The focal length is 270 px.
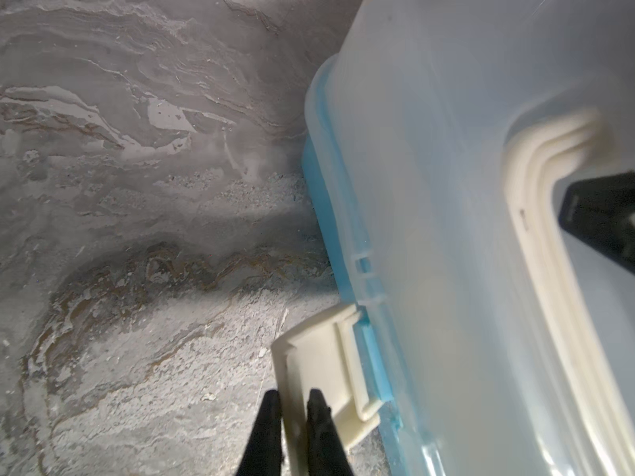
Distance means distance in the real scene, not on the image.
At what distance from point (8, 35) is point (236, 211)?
18.8cm

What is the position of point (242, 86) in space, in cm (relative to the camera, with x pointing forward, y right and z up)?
(19.2, -5.6, 10.6)

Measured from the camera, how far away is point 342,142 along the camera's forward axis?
113mm

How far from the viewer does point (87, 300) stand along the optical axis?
0.526 feet

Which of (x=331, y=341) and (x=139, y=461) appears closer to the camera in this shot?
(x=331, y=341)

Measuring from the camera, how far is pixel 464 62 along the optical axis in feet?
0.253

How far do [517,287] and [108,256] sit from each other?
0.681 ft

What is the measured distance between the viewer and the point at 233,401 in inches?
6.95

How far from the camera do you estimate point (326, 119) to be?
11.7 centimetres

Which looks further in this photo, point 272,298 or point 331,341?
point 272,298

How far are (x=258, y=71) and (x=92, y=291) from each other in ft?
0.601

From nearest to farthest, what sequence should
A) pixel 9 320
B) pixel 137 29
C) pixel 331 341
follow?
1. pixel 331 341
2. pixel 9 320
3. pixel 137 29

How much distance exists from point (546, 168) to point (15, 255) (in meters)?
0.264

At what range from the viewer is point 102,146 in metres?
0.167

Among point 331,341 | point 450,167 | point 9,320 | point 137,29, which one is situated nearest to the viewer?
point 450,167

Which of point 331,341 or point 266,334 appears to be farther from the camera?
point 266,334

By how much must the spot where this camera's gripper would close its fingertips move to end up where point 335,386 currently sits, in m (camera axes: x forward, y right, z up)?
(0.015, 0.014, -0.010)

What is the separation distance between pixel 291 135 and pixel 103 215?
13.7 cm

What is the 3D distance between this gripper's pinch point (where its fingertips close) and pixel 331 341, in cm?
1.9

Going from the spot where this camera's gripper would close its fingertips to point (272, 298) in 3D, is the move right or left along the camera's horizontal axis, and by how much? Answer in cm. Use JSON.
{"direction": "left", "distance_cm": 2.5}

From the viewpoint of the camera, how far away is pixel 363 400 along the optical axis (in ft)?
0.383

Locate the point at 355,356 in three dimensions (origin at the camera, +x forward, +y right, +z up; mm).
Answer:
(115, 15, -46)

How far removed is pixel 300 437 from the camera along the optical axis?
8.1 cm

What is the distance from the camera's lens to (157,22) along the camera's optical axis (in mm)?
180

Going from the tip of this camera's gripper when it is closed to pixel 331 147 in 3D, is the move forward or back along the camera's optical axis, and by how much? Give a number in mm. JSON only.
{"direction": "forward", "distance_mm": 21}

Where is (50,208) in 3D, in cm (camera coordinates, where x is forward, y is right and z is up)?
(15.8, -17.1, 1.8)

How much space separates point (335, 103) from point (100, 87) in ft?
0.566
